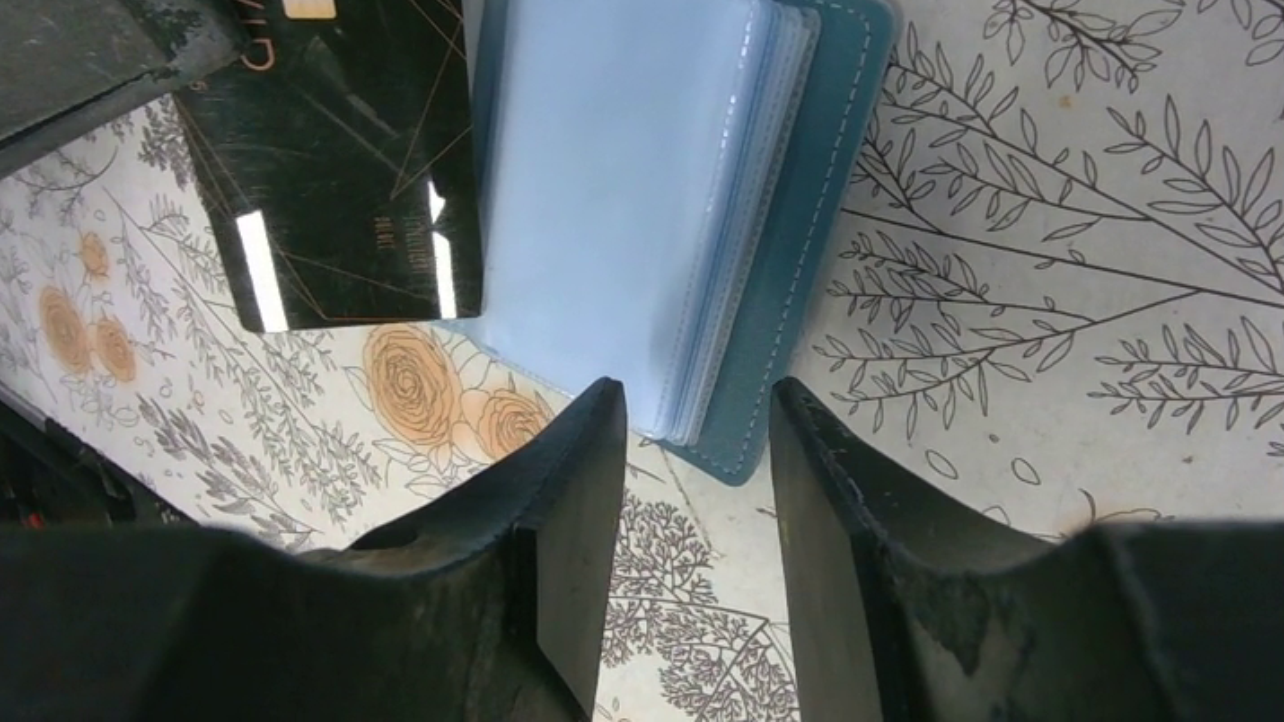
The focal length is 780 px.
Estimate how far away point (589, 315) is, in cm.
16.8
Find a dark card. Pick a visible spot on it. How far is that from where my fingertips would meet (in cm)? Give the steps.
Where the fingertips would meet: pixel (696, 395), depth: about 14.9 cm
Dark card: pixel (331, 121), depth: about 15.2 cm
Forward = object depth - fingertip depth = 15.2 - 14.9 = 0.3 cm
Right of the fingertips: about -7.2 cm
Down from the fingertips: about -5.3 cm
Distance = sqrt(forward^2 + right^2 + down^2) = sqrt(0.3^2 + (-7.2)^2 + (-5.3)^2) = 8.9 cm
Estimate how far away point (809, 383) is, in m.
0.163
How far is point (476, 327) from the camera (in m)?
0.186
